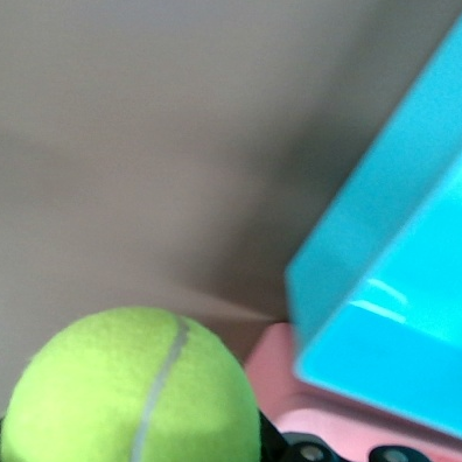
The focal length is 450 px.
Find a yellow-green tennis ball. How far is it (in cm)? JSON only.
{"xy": [132, 417], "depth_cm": 10.0}
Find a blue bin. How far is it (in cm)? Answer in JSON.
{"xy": [418, 279], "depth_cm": 35.7}
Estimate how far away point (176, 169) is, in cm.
31.8
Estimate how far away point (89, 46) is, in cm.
28.0
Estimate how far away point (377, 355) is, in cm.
33.9
